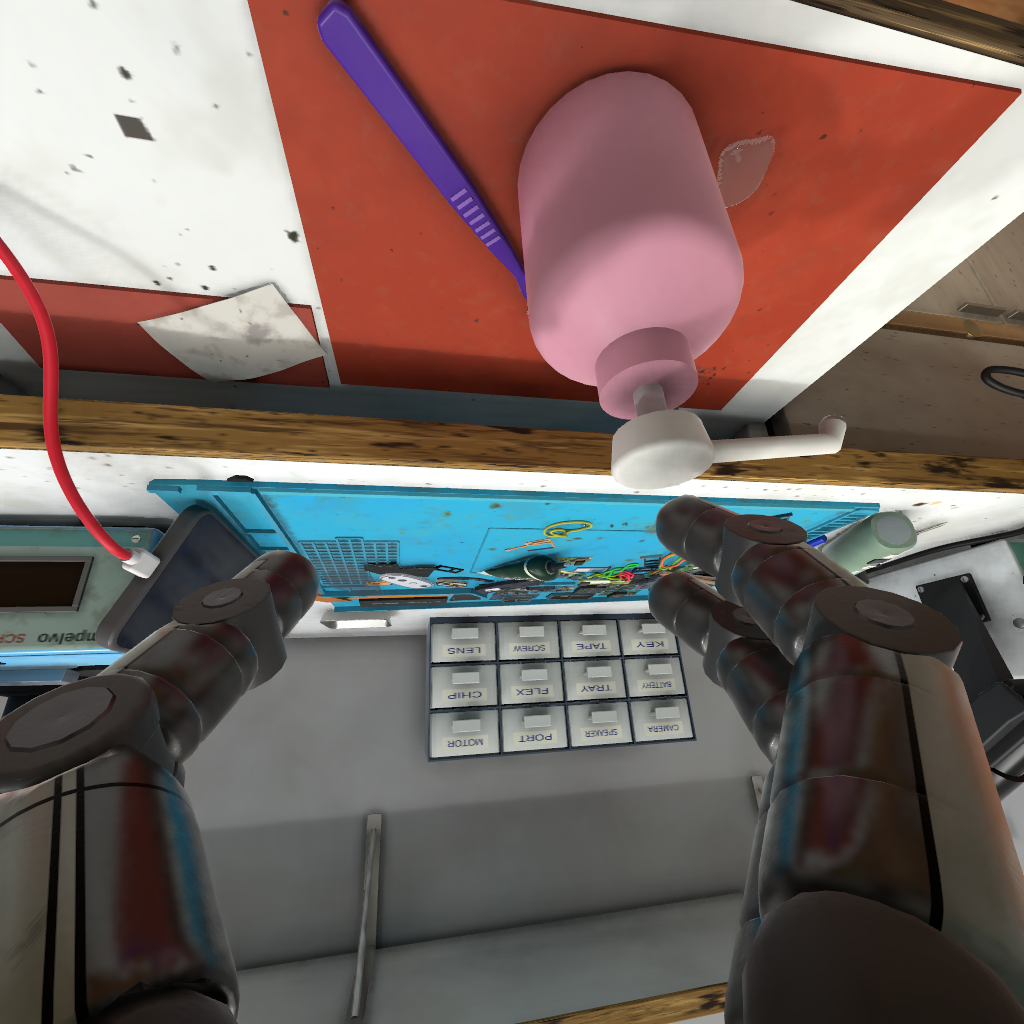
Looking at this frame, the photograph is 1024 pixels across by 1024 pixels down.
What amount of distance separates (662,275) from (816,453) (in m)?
0.07

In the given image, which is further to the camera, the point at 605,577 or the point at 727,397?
the point at 605,577

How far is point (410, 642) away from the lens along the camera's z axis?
2.633 ft

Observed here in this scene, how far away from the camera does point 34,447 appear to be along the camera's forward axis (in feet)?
0.69

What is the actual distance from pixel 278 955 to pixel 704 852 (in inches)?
25.36

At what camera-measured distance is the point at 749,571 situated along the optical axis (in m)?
0.09

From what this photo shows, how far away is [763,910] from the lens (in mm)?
43

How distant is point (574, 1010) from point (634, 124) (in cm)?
73.0

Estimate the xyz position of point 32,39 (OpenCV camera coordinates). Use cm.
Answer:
(-14.5, -14.3, 14.1)

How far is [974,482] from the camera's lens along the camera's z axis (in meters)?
0.32

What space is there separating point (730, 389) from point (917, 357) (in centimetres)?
23.5

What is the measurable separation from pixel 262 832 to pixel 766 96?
2.958 ft

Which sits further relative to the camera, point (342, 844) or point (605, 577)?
point (342, 844)

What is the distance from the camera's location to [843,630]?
6.6 cm

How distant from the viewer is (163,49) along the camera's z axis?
0.14 meters

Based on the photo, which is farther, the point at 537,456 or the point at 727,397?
the point at 727,397

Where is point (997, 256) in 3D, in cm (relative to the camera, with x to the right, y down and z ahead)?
(53.3, -28.0, 51.2)

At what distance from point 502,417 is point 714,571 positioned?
0.833 ft

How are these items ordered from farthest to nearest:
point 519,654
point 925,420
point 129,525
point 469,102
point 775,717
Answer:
point 519,654 → point 925,420 → point 129,525 → point 469,102 → point 775,717

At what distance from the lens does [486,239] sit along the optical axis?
0.20 m

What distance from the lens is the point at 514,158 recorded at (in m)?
0.18

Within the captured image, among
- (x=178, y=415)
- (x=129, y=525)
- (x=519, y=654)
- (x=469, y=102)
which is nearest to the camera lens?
(x=469, y=102)

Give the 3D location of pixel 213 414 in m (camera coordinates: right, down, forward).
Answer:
(-0.148, -0.048, 0.231)
